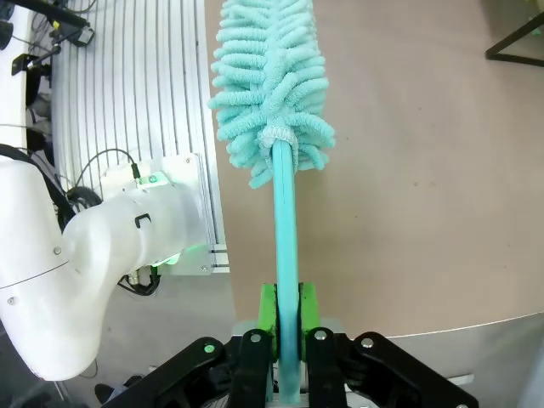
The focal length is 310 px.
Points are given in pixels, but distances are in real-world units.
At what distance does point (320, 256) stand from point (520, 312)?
0.359 meters

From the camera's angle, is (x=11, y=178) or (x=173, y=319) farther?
(x=173, y=319)

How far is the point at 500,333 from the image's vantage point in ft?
4.020

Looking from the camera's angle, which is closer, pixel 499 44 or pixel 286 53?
pixel 286 53

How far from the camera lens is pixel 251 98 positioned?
0.490ft

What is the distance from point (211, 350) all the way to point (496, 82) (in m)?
0.458

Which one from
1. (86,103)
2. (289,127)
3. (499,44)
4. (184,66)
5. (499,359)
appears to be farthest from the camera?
(499,359)

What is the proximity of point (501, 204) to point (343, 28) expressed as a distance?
32.4cm

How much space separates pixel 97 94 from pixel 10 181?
44.4 cm

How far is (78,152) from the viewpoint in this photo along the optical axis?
61.9cm

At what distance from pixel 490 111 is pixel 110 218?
539mm

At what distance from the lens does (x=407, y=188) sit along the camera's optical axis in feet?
1.221

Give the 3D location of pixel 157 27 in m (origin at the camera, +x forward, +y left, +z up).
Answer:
(0.530, 0.236, 0.381)

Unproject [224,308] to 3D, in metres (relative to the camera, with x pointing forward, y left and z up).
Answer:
(1.433, 0.226, -0.478)

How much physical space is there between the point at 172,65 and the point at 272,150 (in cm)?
50.5

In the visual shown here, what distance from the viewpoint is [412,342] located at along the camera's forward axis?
1327 mm

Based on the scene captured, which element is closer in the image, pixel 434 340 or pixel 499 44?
pixel 499 44

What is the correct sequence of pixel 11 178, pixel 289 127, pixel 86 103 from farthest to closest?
pixel 86 103
pixel 11 178
pixel 289 127

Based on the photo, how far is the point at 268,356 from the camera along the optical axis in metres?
0.093

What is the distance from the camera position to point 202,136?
550 millimetres

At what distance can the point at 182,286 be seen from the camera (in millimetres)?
1463

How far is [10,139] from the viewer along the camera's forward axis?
533mm

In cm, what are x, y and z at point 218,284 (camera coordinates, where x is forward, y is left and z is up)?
(141.7, 25.3, -34.9)
